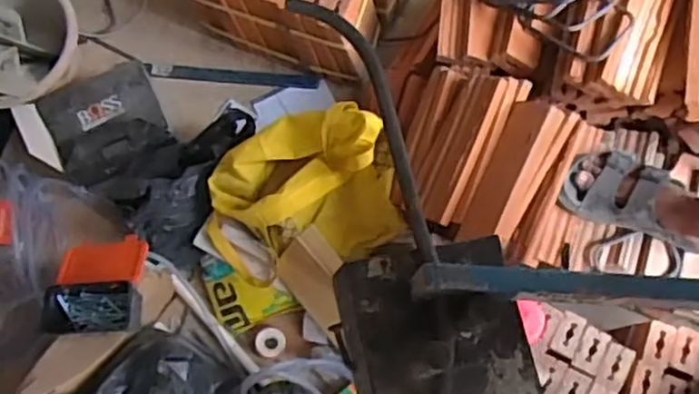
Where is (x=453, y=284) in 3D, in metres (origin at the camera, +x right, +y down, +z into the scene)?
(0.044, 0.037, 0.302)

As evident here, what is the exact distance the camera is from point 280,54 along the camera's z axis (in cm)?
136.1

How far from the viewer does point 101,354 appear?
110.2 centimetres

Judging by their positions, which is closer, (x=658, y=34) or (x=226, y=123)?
(x=658, y=34)

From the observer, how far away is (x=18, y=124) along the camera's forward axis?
127.0cm

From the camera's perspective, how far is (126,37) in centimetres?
141.2

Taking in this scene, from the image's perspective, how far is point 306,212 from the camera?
118.8 centimetres

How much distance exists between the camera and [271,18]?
123.5 cm

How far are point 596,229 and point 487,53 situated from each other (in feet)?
1.081

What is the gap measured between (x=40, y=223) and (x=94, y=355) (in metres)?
0.332

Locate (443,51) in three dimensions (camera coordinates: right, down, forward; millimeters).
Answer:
(153, -238, 1160)

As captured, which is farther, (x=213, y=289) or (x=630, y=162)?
(x=213, y=289)

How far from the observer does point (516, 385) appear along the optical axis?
330mm

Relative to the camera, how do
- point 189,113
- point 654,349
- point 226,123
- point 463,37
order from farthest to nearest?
point 189,113 > point 226,123 > point 463,37 > point 654,349

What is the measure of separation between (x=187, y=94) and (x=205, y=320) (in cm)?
45.2

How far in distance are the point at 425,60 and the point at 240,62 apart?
1.273 ft

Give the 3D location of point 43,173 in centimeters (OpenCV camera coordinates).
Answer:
(-55.4, -4.2, 128.4)

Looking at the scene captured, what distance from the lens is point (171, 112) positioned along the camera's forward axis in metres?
1.426

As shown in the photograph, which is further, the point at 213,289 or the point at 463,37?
the point at 213,289

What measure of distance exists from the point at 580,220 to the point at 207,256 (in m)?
0.638

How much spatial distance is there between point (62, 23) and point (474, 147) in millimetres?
818

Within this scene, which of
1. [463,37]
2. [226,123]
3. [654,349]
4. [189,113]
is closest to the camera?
[654,349]

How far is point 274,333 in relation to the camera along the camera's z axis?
126.9 centimetres
